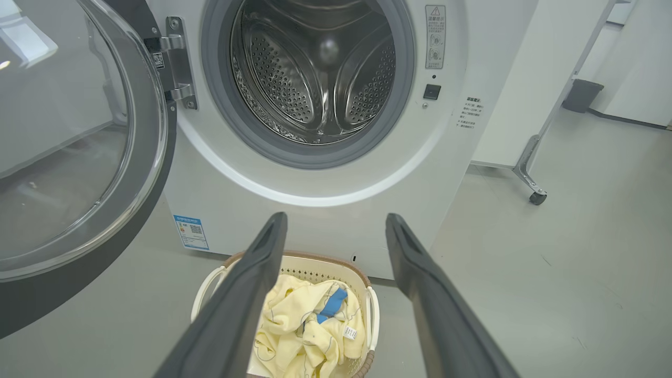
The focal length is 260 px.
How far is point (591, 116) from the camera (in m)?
2.49
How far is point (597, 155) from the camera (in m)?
1.57
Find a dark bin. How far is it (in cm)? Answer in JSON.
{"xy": [584, 91], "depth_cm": 259.6}
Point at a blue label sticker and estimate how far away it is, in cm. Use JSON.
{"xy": [190, 227], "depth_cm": 59.9}
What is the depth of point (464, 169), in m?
0.44
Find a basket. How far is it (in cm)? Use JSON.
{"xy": [316, 268], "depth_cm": 52.8}
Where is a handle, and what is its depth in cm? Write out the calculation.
Pixel: (371, 298)
Edge pixels: (373, 289), (373, 350)
Apparent size = 350 − 289 = 61 px
Physical size ≈ 9.5 cm
Distance = focal length × physical size ÷ apparent size = 260 × 9.5 ÷ 61 = 40.5 cm
